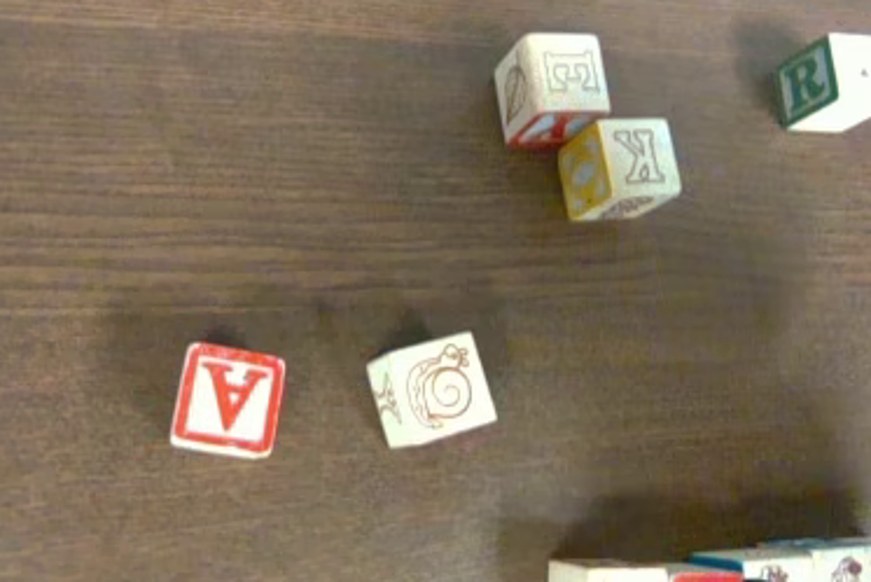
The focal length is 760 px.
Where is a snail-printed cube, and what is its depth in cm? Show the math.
Position in the image: (433, 389)
Opposite edges: (377, 406), (485, 375)
Apparent size = √((485 - 377)² + (406 - 375)²) = 112 px
Physical size ≈ 3.8 cm
Distance from the camera = focal length × physical size / apparent size = 760 × 3.8 / 112 = 25.8 cm
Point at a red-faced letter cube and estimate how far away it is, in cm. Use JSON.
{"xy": [232, 396], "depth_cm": 22.8}
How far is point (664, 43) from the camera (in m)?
0.329
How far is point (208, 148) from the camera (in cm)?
27.0
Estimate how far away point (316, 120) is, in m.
0.282
